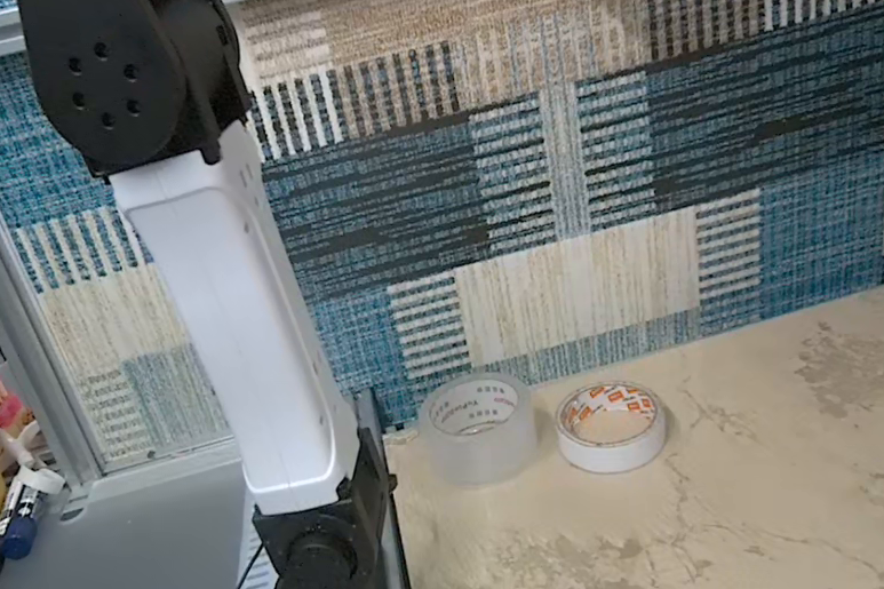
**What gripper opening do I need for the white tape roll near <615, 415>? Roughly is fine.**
3 in

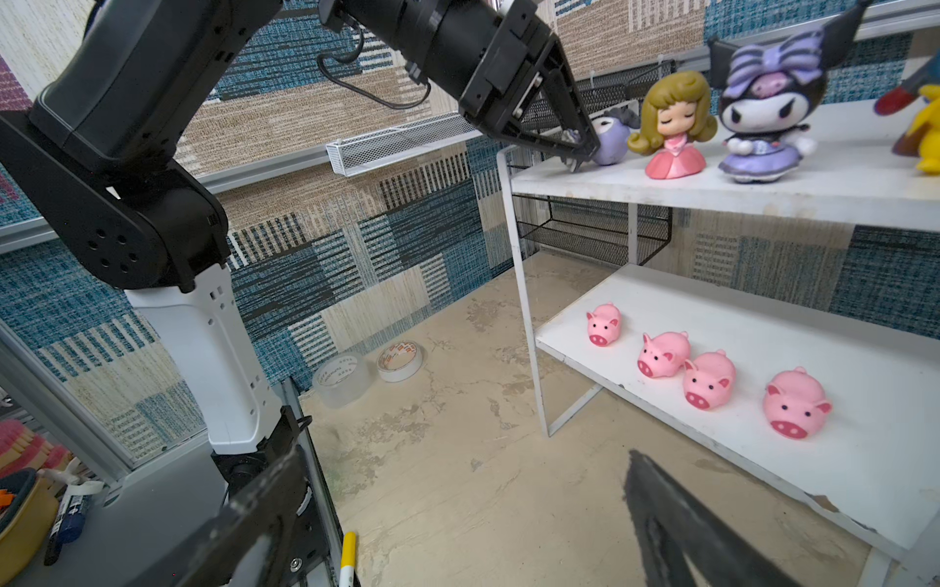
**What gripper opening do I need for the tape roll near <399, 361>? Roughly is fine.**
4 in

